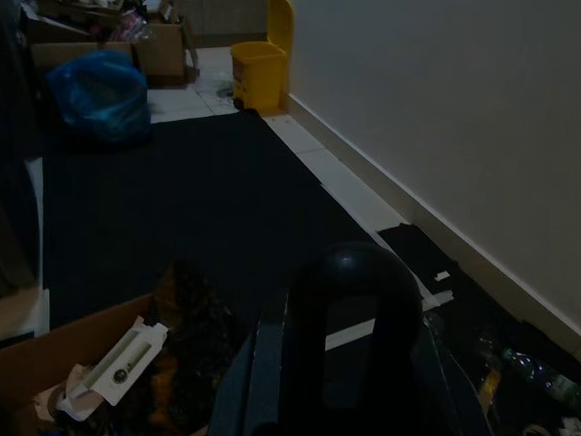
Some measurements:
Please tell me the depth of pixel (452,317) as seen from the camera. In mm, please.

1020

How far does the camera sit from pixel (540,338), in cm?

96.3

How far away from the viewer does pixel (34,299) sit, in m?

0.954

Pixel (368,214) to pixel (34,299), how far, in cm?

95.2

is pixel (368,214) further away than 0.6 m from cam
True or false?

true

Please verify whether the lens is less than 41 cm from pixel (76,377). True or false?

false

